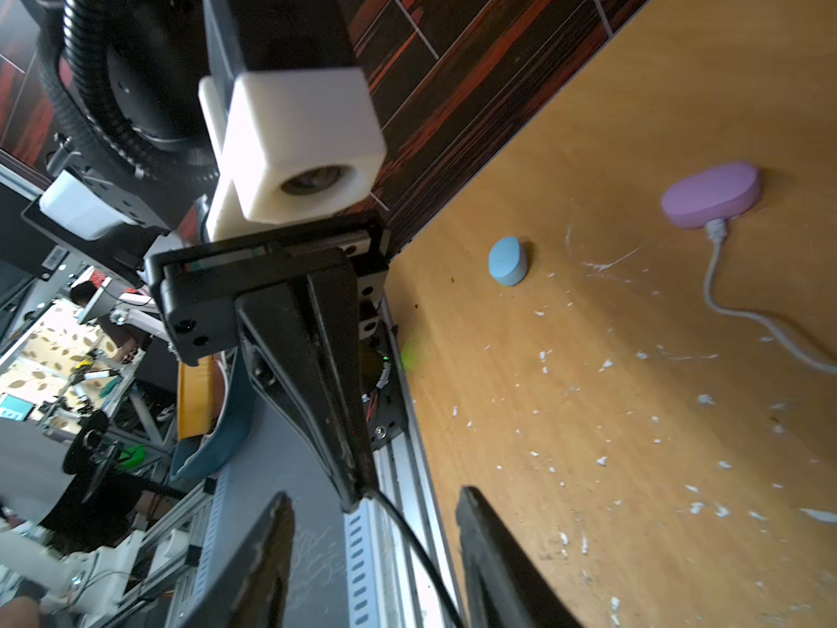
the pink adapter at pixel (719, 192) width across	4.1 centimeters
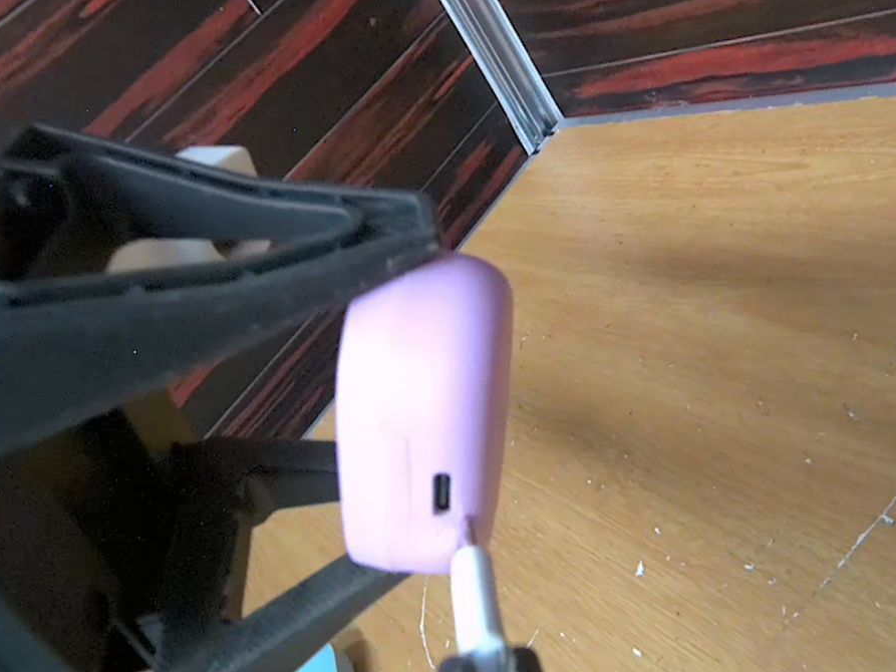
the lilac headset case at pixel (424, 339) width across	2.7 centimeters
